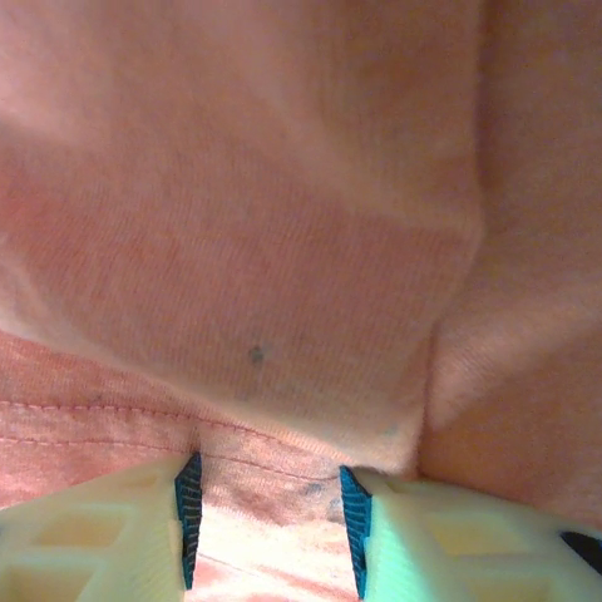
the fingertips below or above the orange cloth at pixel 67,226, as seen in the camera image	below
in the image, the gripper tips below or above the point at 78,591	above
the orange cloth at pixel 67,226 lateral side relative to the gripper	left
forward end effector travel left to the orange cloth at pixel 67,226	6 mm
